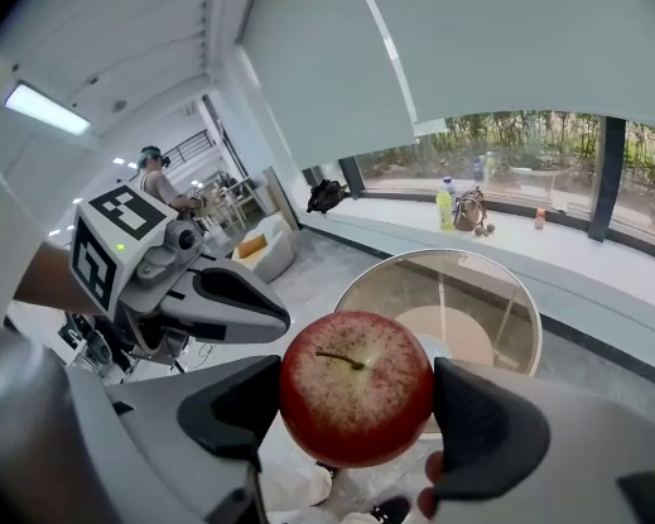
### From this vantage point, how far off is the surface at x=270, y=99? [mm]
~1771 mm

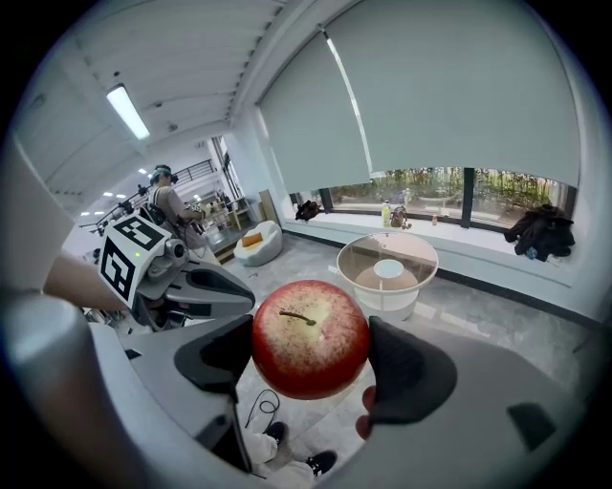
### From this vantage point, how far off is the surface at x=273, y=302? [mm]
~88 mm

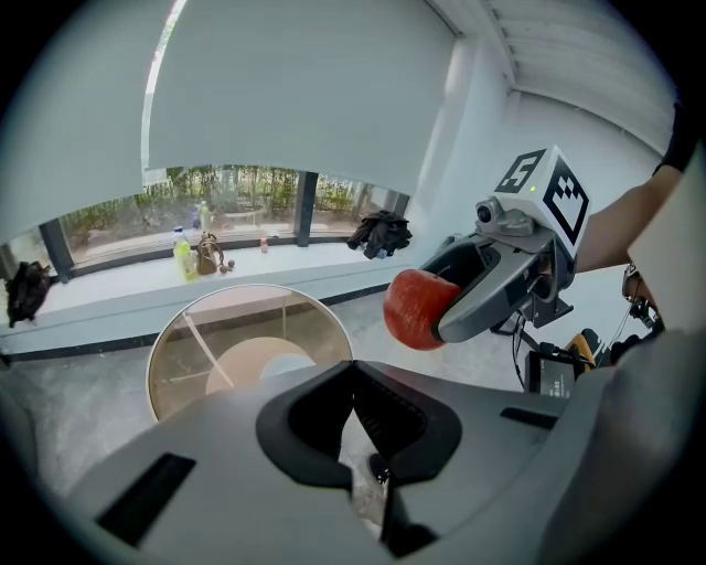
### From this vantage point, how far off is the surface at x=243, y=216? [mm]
~976 mm

